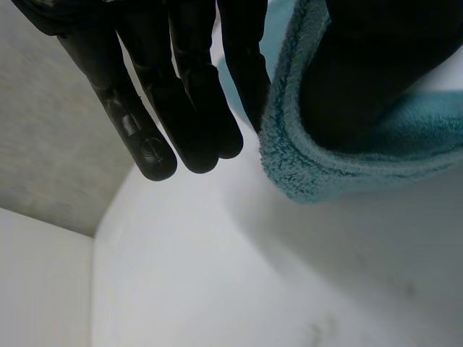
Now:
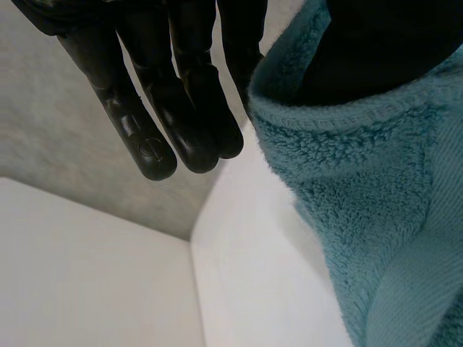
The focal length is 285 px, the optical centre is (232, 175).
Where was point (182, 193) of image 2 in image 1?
[89, 193]
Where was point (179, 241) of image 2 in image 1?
[83, 237]
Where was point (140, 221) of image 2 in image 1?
[45, 218]
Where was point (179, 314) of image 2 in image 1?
[71, 300]
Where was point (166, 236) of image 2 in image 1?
[70, 233]
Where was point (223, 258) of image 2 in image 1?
[115, 251]
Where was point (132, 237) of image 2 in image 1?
[34, 233]
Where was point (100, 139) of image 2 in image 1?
[4, 138]
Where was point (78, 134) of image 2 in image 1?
out of view
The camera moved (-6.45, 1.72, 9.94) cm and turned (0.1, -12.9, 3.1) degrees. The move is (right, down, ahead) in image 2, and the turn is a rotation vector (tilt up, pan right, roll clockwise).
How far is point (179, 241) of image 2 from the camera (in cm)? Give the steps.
Same point in image 1: (83, 237)
Lens distortion: small
Without the rotation = (83, 237) rotated by (-0.1, 12.9, -3.1) degrees = (160, 238)
Shift in x = 160 - 179 = -19 px
Pixels from centre = 160 - 232 = -72 px
Depth = (focal length * move right - pixels from centre * move ahead) / shift = (285 * (-6.45) - (-72) * 9.94) / (-19) = (-1838.25 - (-715.68)) / (-19) = -1122.57 / (-19) = 59.1 cm
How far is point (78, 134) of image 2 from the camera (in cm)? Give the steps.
Same point in image 1: out of view, so can't triangulate
Depth ≈ 51.1 cm
